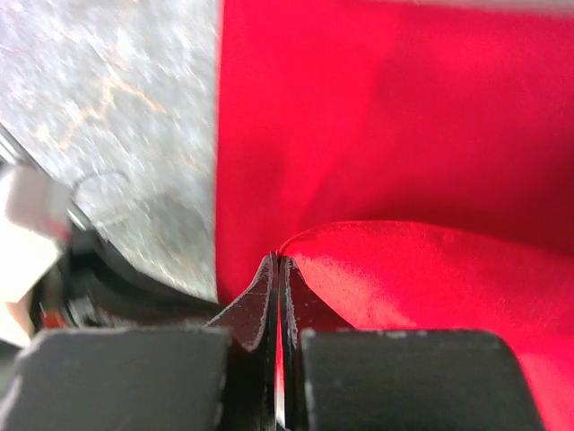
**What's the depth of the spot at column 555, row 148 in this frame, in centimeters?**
11.9 cm.

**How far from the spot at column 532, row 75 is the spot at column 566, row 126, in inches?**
0.8 in.

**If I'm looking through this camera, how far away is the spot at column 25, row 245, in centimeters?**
13.6 cm.

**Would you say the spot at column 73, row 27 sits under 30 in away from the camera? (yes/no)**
Yes.

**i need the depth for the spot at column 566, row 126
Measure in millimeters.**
115 mm.

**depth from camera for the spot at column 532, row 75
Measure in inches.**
4.6 in.

